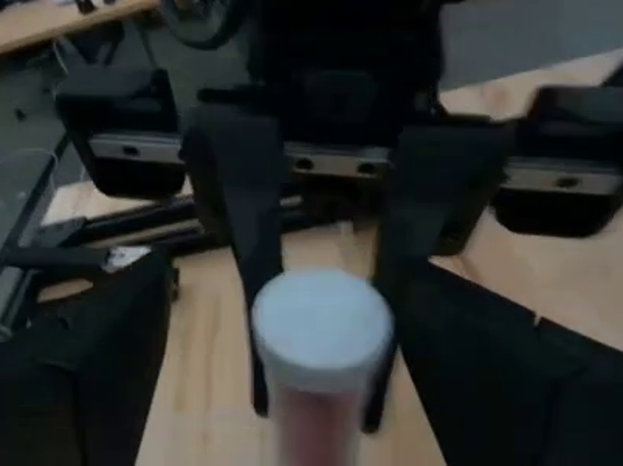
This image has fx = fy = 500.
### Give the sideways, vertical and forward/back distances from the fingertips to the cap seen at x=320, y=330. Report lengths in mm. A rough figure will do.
right 5 millimeters, down 4 millimeters, back 13 millimeters

